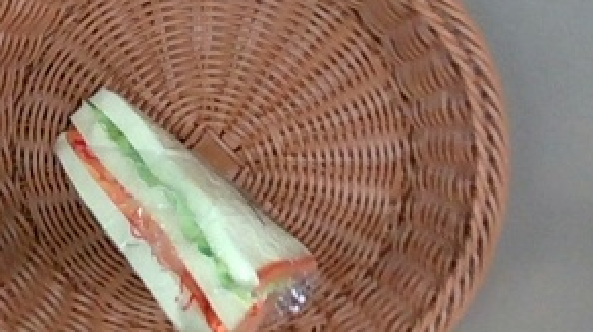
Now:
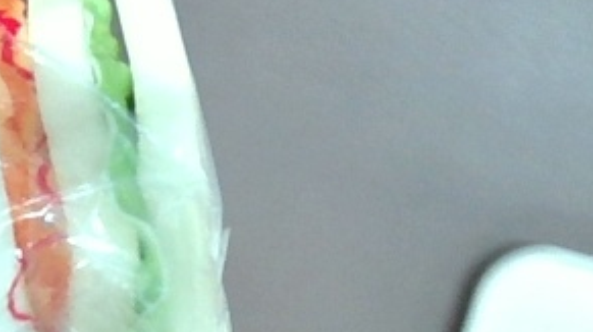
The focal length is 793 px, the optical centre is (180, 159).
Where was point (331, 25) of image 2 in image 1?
out of view
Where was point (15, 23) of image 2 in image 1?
moved
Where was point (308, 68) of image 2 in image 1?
out of view
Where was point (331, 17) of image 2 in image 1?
out of view
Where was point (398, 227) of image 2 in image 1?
out of view
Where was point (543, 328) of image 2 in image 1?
out of view
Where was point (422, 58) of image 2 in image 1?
out of view
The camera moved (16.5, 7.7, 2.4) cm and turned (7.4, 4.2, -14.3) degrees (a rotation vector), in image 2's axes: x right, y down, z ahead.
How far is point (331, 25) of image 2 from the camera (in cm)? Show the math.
In image 1: out of view, so can't triangulate
Depth by eye ≈ 39.5 cm
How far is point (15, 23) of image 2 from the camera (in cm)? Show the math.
In image 1: it moved, so can't triangulate
Depth by eye ≈ 15.5 cm
